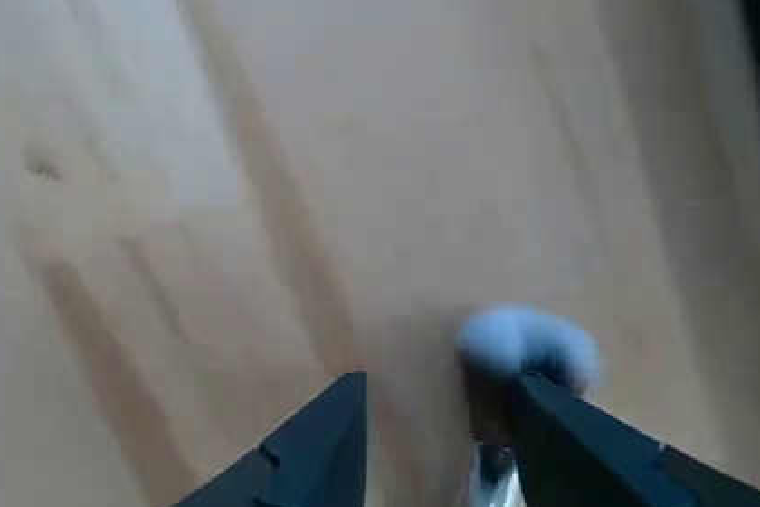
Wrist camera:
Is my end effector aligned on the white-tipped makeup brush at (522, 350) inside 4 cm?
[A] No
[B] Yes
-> [B] Yes
